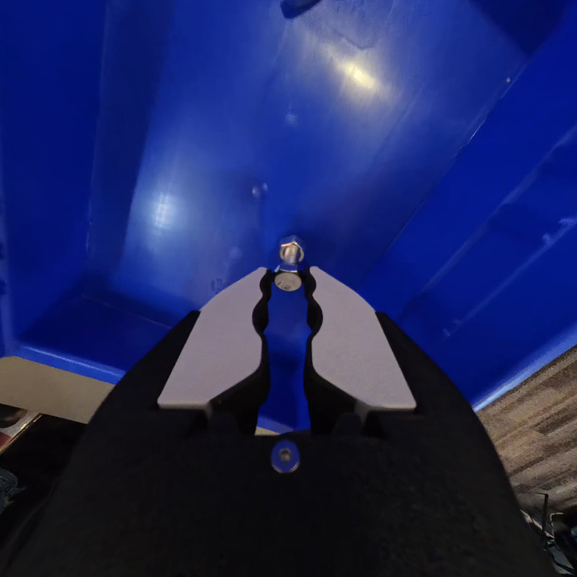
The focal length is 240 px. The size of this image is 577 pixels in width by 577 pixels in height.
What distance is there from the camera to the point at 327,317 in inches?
3.59

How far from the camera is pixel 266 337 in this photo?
20.5 centimetres

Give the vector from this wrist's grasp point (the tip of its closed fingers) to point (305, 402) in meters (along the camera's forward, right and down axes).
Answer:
(0.056, 0.014, 0.104)

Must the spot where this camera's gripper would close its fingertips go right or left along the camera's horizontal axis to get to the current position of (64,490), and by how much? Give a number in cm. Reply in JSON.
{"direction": "left", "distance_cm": 4.3}

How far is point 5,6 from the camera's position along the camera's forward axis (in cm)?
7.7

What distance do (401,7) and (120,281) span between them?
22.3cm

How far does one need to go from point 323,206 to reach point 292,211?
2.0 cm

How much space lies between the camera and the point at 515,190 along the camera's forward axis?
10.1cm

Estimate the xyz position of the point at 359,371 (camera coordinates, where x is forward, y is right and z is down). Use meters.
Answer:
(0.071, 0.021, 0.024)

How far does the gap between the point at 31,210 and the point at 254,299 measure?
11.8cm

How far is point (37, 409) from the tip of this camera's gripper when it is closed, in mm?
321

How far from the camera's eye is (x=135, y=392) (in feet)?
0.213

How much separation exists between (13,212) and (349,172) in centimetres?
16.6

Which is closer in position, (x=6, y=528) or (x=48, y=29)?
(x=48, y=29)

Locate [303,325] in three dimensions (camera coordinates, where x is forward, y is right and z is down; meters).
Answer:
(0.199, 0.012, 0.031)

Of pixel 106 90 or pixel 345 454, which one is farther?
pixel 106 90

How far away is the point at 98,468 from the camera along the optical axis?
0.165ft

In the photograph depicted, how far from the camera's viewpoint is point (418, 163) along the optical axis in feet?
0.452

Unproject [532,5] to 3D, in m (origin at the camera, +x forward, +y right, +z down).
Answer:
(0.106, 0.107, -0.124)

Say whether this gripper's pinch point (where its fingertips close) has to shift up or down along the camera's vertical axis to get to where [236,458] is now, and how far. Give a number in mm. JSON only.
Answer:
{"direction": "down", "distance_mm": 44}

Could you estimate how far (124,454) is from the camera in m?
0.052

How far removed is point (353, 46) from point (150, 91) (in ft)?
0.336

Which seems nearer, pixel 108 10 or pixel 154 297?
pixel 108 10

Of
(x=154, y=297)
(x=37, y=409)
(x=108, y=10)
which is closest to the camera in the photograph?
(x=108, y=10)

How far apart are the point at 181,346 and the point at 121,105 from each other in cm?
13.3

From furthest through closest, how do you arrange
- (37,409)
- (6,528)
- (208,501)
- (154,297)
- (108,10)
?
(6,528) → (37,409) → (154,297) → (108,10) → (208,501)

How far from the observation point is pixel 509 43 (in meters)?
0.112
